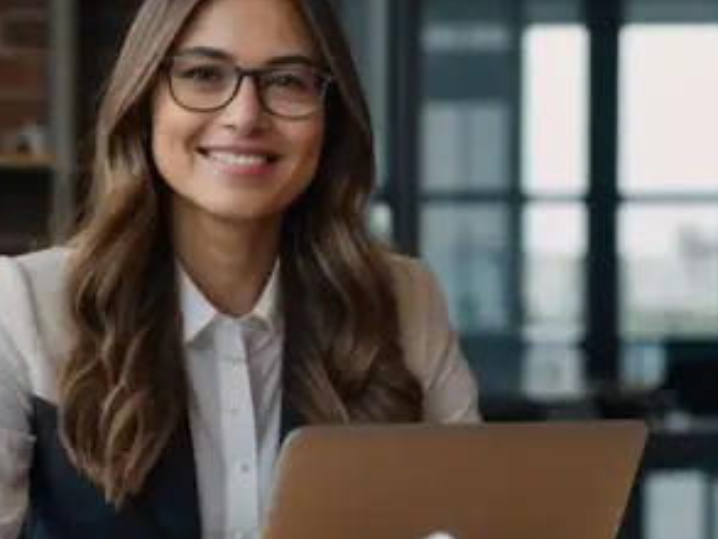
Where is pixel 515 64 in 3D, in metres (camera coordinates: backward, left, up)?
(-3.88, -0.30, 0.39)

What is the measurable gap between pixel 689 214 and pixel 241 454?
205 centimetres

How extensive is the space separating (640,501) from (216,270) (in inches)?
77.6

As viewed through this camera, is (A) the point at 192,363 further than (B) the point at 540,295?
No

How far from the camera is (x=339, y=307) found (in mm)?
2034

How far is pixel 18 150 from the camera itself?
12.4 feet

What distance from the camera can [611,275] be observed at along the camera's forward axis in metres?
3.84

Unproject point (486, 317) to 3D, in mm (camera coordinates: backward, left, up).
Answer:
(-3897, -247, -93)

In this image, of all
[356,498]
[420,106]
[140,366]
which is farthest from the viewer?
[420,106]

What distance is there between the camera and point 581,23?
3.85 m

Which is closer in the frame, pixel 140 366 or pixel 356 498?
pixel 356 498

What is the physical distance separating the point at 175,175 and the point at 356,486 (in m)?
0.69

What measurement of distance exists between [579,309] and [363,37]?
0.70 metres

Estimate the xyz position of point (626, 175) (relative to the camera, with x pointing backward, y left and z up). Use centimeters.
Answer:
(-385, -51, 18)

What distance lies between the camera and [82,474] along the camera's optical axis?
1907mm

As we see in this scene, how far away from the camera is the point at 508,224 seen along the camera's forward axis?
3.88m

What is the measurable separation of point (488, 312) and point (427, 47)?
20.6 inches

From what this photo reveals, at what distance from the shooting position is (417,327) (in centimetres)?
212

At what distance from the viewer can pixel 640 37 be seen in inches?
151

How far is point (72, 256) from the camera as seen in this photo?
2.00 m

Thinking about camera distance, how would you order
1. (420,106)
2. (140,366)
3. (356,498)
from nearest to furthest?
1. (356,498)
2. (140,366)
3. (420,106)

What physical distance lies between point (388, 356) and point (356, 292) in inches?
2.9

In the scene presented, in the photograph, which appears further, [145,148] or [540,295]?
[540,295]
